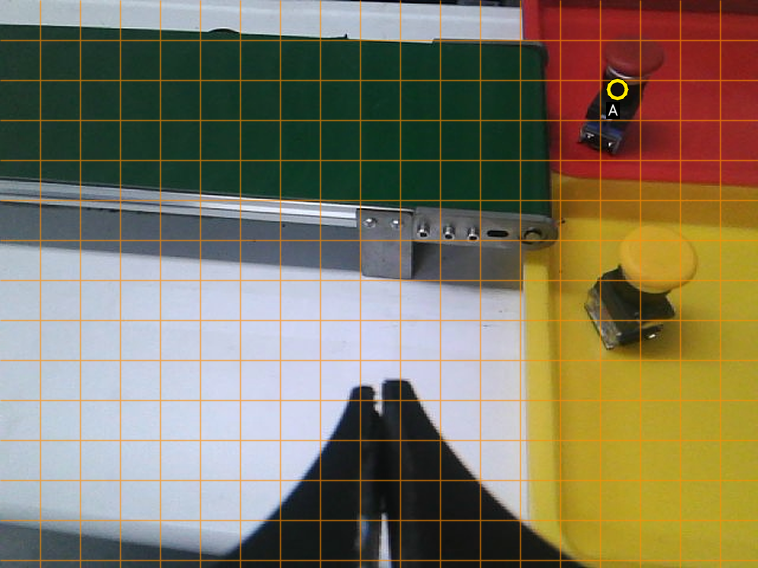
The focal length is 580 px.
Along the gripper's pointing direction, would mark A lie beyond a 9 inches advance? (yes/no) Yes
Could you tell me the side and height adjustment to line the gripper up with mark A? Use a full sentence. Before approaching mark A, the arm must first move 6.2 inches right and 1.8 inches up.
